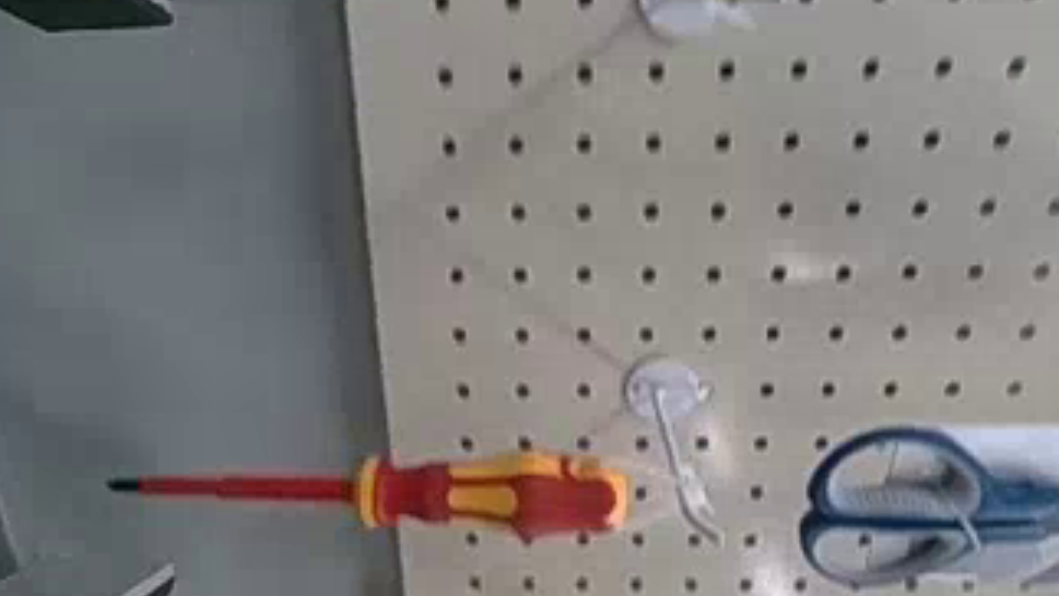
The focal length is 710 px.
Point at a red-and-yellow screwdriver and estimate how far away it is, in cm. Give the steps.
Location: (545, 496)
Edges: (368, 460), (368, 525)
Span in pixels = 525 - 460 = 65 px
True span ~ 2.4 cm
Depth = focal length * true span / span in pixels = 710 * 2.4 / 65 = 26.2 cm
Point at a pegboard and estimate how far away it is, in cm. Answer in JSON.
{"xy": [863, 201], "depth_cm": 30.4}
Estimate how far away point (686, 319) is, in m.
0.325
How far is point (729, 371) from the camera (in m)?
0.333
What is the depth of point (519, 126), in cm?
30.0
